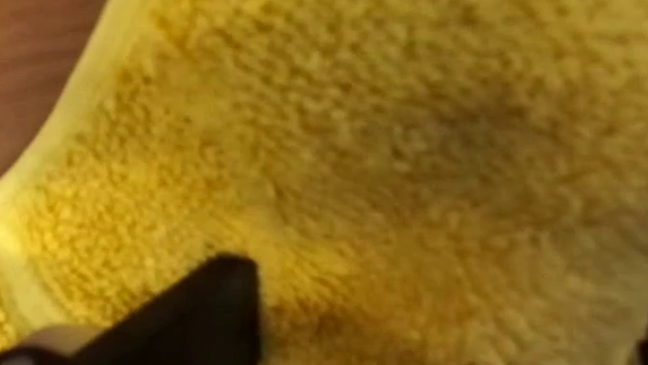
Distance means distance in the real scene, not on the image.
Euclidean pixel [343, 282]–pixel [627, 59]: 60mm
lens-to-pixel [582, 31] distance: 120mm
pixel [627, 59] z-depth: 120mm
